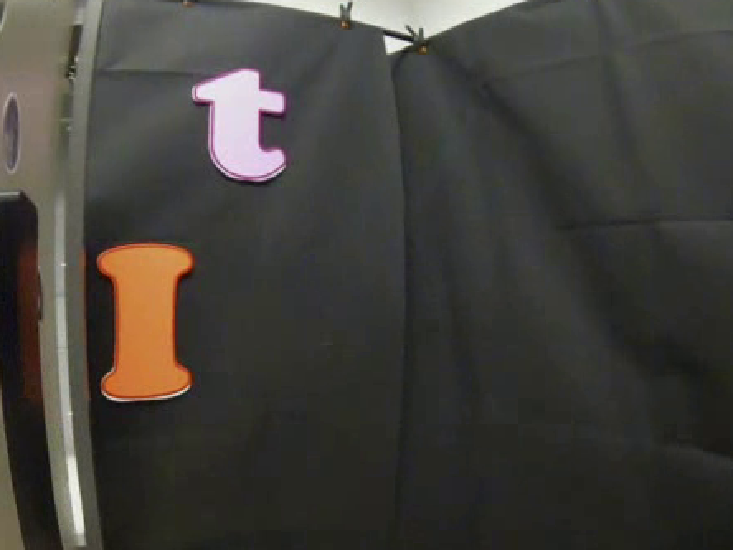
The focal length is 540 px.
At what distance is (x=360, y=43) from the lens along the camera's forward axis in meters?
1.36

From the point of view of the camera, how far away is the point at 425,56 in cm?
136.3

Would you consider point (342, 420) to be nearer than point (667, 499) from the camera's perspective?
No

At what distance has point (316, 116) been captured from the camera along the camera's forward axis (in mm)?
1249

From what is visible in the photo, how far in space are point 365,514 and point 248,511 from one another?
0.32 metres

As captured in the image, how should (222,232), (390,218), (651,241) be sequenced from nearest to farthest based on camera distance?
(651,241) < (222,232) < (390,218)

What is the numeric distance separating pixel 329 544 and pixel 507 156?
1.11 m

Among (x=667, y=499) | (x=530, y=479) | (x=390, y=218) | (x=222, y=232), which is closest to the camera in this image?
(x=667, y=499)

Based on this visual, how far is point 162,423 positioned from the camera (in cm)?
98.2

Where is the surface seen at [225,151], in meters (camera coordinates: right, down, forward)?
(-0.290, -0.319, 1.116)

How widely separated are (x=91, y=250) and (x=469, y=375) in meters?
0.85

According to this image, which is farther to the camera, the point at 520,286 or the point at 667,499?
the point at 520,286

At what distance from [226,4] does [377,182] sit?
2.155 ft

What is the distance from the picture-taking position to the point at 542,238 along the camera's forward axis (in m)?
1.02

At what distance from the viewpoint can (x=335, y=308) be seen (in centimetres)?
120.9

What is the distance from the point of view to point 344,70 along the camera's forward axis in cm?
131.5

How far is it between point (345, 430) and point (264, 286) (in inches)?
16.75

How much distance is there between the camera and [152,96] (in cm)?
105.0

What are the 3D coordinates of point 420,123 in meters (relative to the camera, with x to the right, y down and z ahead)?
(0.158, -0.456, 1.348)

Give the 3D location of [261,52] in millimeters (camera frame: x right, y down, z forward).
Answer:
(-213, -642, 1203)

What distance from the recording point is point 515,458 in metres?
0.98

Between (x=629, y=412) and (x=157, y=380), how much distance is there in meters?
0.90
